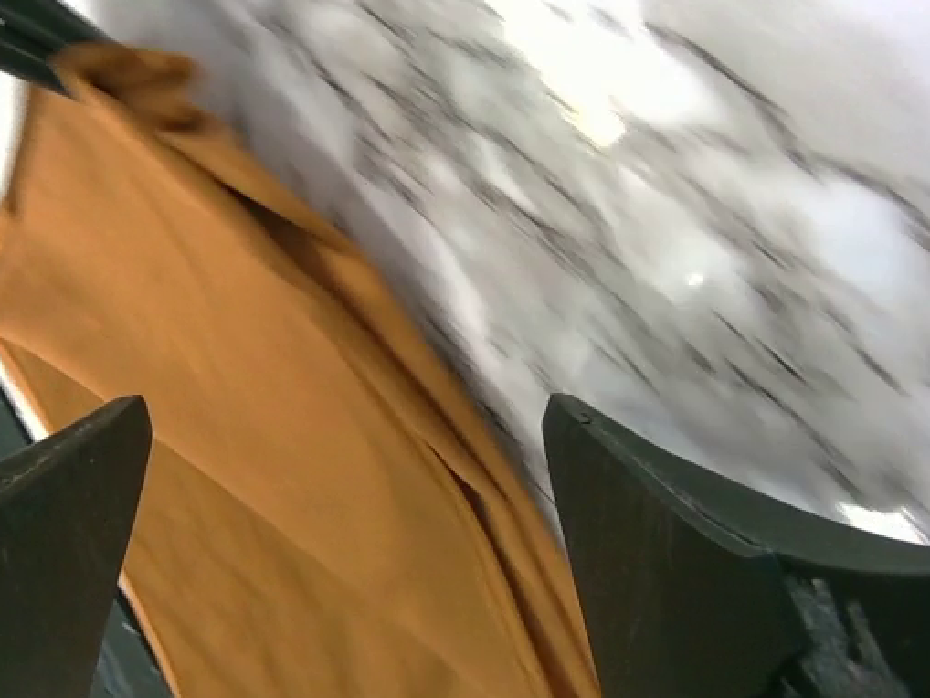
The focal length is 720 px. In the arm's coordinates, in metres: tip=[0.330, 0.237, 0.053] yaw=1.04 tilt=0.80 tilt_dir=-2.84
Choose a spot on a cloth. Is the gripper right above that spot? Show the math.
Cloth: at (349, 574)
Spot straight below the gripper: (426, 361)
Error right in the image ≈ -0.030 m
Error up in the image ≈ -0.084 m
Image right, in the arm's axes = (cos(yaw), sin(yaw)) = (cos(1.04), sin(1.04)) = (0.506, 0.862)
Image up, in the arm's axes = (-sin(yaw), cos(yaw)) = (-0.862, 0.506)
Move = error right × image right + error up × image up = -0.030 × (0.506, 0.862) + (-0.084) × (-0.862, 0.506) = (0.057, -0.068) m
New position = tip + move = (0.330, 0.237) + (0.057, -0.068) = (0.387, 0.169) m
Length of the move = √(0.057² + (-0.068)²) = 0.089 m
Lined up (within 0.02 m)? 0.089 ≥ 0.02, so no
